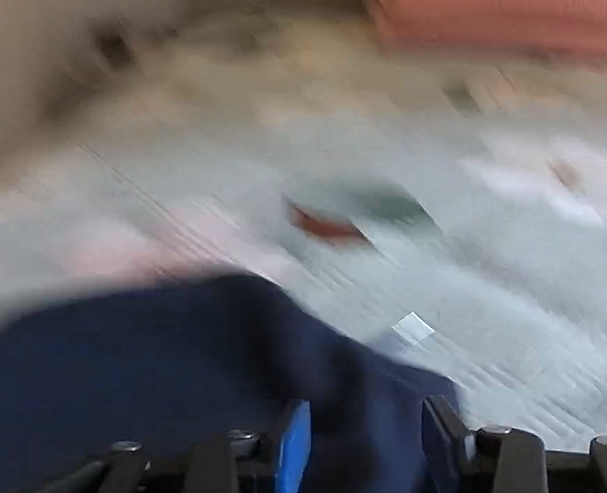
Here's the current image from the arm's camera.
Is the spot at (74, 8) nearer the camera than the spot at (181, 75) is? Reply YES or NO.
NO
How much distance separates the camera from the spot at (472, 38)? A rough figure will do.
41 inches
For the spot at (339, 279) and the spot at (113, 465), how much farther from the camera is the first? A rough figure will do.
12 inches
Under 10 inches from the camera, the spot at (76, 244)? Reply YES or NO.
NO
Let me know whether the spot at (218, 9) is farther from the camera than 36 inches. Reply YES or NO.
YES
